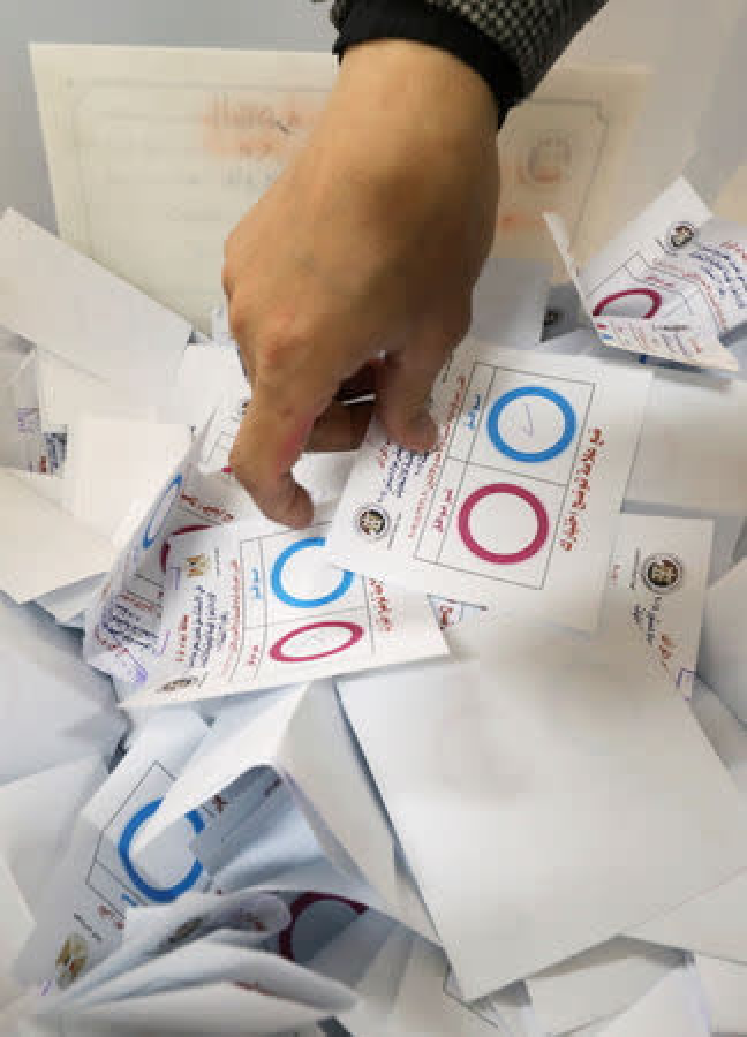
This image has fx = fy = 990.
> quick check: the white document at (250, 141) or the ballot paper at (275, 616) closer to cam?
The ballot paper
